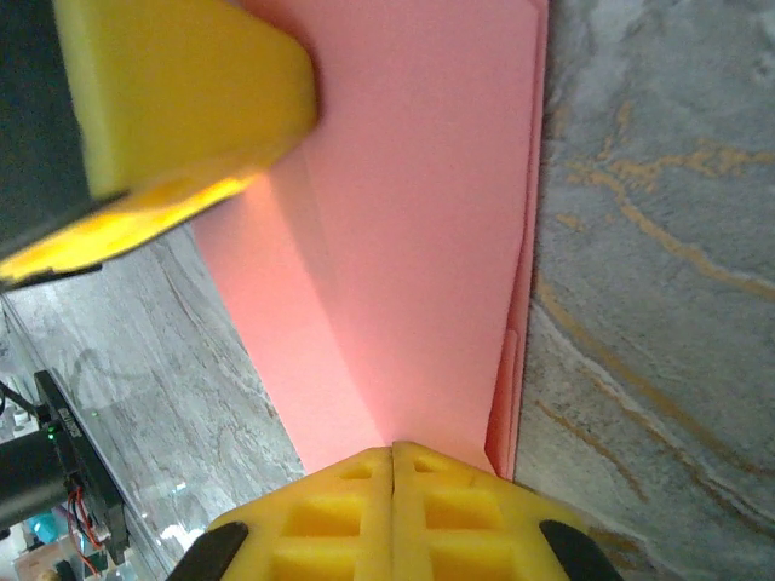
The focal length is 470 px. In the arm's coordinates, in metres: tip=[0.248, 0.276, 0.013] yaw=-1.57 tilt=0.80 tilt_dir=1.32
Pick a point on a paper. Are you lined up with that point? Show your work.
Paper: at (412, 242)
Going straight down, the gripper lands at: (403, 464)
Offset right in the picture ~ 0.004 m
Offset up in the picture ~ 0.046 m
Picture right, in the arm's axes = (cos(yaw), sin(yaw)) = (cos(-1.57), sin(-1.57)) = (0.001, -1.000)
Picture up, in the arm's axes = (-sin(yaw), cos(yaw)) = (1.000, 0.001)
Move = offset right * picture right + offset up * picture up = 0.004 * (0.001, -1.000) + 0.046 * (1.000, 0.001) = (0.046, -0.004) m
Target = tip + move = (0.248, 0.276) + (0.046, -0.004) = (0.294, 0.272) m
Length of the move = sqrt(0.046**2 + (-0.004)**2) = 0.046 m
Lined up (within 0.02 m)? 0.046 >= 0.02, so no
